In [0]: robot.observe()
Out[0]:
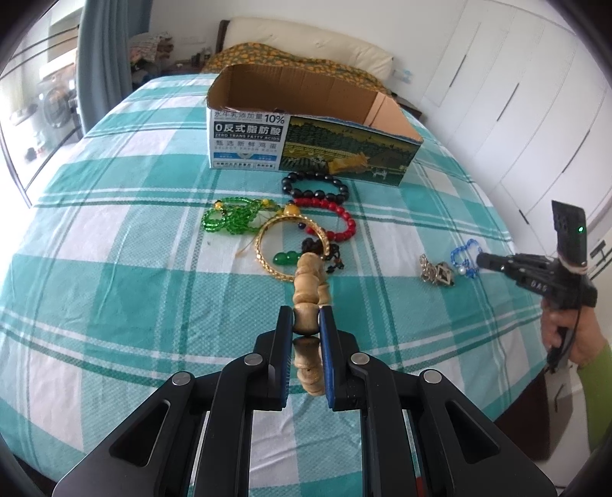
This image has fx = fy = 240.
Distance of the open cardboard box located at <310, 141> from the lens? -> 10 in
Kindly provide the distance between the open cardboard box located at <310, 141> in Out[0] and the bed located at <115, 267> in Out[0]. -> 10 in
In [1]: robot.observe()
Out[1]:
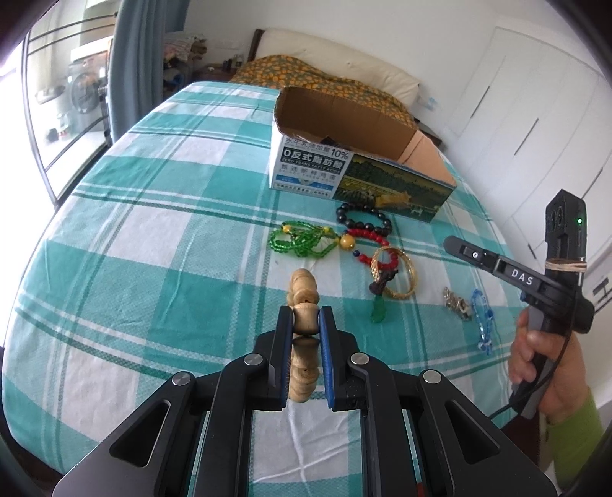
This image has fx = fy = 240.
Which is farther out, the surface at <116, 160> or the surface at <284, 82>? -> The surface at <284, 82>
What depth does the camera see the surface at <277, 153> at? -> 10 in
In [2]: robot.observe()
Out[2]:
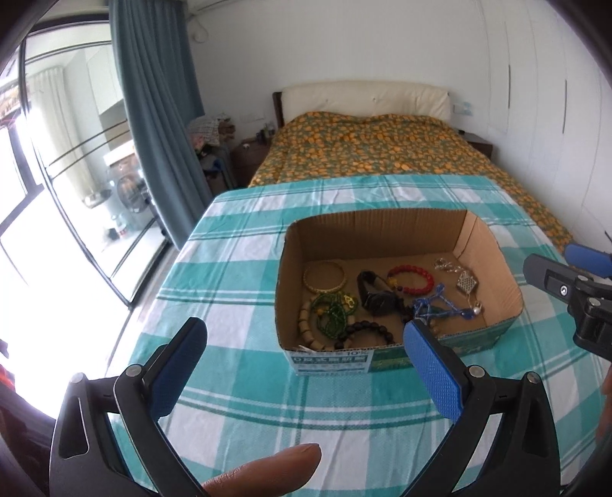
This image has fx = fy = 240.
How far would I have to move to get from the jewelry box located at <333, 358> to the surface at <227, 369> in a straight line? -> 6 in
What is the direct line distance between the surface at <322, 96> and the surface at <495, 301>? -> 85 in
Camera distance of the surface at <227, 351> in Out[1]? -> 7 in
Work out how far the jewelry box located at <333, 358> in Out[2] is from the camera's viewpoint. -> 8 in
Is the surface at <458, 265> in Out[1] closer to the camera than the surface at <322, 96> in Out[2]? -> Yes
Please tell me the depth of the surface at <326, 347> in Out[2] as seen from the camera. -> 11 in
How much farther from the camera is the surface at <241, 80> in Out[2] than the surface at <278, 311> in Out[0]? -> 65 in
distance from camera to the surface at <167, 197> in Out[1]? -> 10 in
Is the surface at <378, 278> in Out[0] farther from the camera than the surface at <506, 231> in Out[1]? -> No
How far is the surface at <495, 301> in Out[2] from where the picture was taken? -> 10 in
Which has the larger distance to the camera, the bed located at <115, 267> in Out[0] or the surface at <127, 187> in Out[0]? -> The surface at <127, 187> in Out[0]
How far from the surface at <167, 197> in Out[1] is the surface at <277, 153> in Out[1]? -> 6 in
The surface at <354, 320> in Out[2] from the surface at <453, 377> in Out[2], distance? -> 9 in
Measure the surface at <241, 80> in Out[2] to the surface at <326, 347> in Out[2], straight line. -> 98 in
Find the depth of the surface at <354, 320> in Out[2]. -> 11 in
